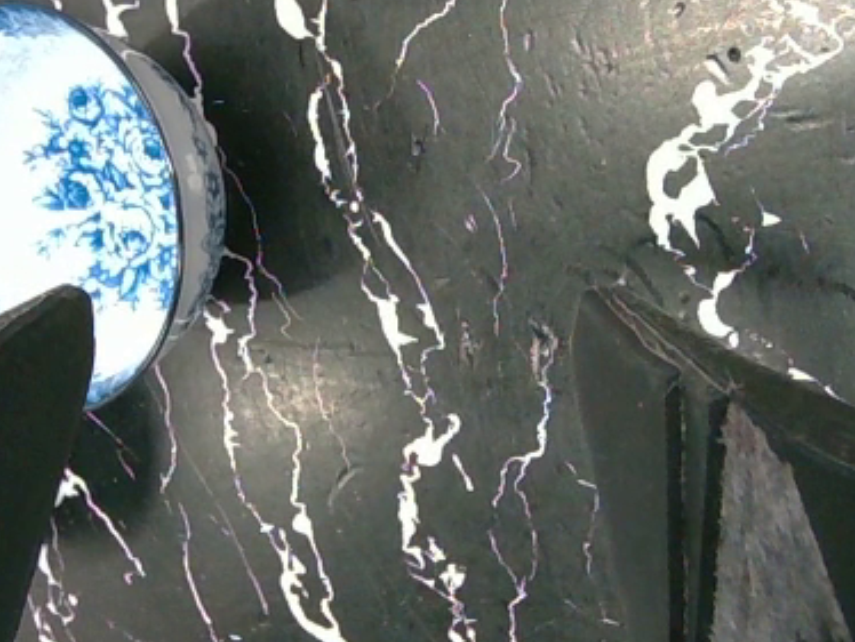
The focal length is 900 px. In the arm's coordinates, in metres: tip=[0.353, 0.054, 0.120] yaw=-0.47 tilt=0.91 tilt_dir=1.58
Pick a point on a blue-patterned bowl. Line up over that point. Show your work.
Blue-patterned bowl: at (37, 167)
Spot straight below the gripper: (541, 226)
Error right in the image ~ -0.168 m
Error up in the image ~ 0.010 m
Image right, in the arm's axes = (cos(yaw), sin(yaw)) = (cos(-0.47), sin(-0.47)) = (0.892, -0.453)
Image up, in the arm's axes = (-sin(yaw), cos(yaw)) = (0.453, 0.892)
Move = error right * image right + error up * image up = -0.168 * (0.892, -0.453) + 0.010 * (0.453, 0.892) = (-0.145, 0.085) m
New position = tip + move = (0.353, 0.054) + (-0.145, 0.085) = (0.208, 0.139) m
Distance to move = sqrt((-0.145)**2 + 0.085**2) = 0.168 m
Already lined up (within 0.02 m)? 0.168 >= 0.02, so no
